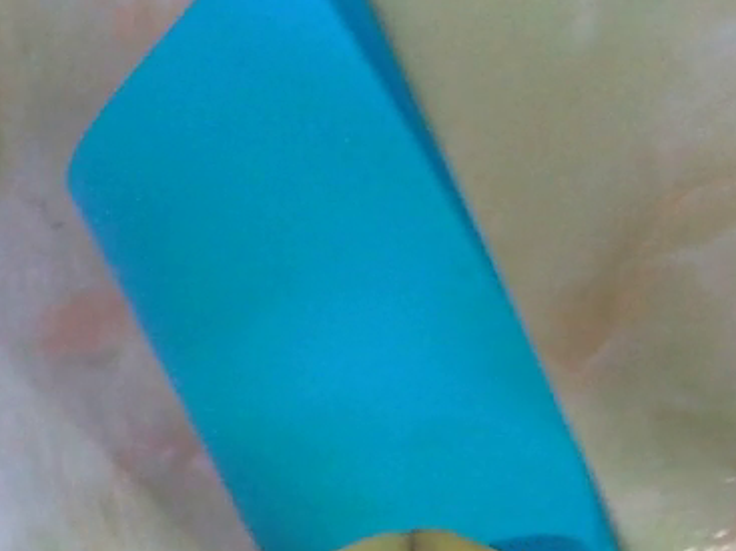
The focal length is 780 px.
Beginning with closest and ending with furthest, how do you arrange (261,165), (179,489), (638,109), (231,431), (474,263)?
(638,109) < (474,263) < (261,165) < (231,431) < (179,489)

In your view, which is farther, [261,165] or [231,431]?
[231,431]

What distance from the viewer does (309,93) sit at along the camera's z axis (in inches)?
4.78

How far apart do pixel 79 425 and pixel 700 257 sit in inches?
8.61

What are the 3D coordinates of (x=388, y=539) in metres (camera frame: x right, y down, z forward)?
(0.002, 0.030, 0.088)

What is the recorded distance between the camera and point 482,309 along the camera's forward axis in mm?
112

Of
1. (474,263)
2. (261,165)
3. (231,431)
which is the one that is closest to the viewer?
(474,263)

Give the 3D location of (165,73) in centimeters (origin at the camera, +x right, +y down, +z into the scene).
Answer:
(-3.7, -3.8, 14.6)

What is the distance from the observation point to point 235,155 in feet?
0.45

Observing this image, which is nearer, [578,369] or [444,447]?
[578,369]

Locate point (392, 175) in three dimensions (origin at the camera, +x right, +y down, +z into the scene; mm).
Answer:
(4, -15, 115)

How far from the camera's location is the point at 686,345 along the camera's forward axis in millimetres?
91

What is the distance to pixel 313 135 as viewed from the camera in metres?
0.12

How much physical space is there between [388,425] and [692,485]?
2.08 inches

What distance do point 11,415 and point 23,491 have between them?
4.1 centimetres

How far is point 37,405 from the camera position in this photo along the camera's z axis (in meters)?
0.28

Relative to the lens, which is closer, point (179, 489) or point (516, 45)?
point (516, 45)

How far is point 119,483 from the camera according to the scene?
9.60 inches

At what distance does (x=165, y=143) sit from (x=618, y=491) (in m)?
0.10

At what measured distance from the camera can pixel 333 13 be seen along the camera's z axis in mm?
113

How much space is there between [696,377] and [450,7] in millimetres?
56

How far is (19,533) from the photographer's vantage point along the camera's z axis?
0.36m
